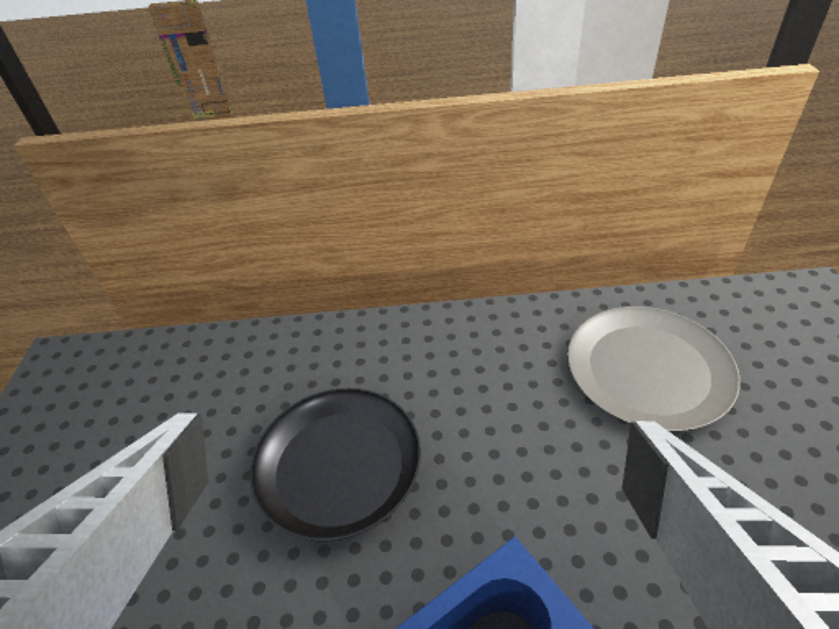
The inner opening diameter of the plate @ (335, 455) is 134 mm.
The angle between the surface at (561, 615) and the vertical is 89 degrees.
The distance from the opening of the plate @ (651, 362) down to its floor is 8 mm.
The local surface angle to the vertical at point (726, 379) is 69 degrees.
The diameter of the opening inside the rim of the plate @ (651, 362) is 144 mm.
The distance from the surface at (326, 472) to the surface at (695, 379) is 333 mm.
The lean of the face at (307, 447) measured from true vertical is 90 degrees.
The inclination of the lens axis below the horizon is 44 degrees.
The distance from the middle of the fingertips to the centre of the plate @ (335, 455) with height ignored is 201 mm.
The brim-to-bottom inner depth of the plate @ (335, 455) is 15 mm.
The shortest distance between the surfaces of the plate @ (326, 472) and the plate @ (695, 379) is 150 mm.
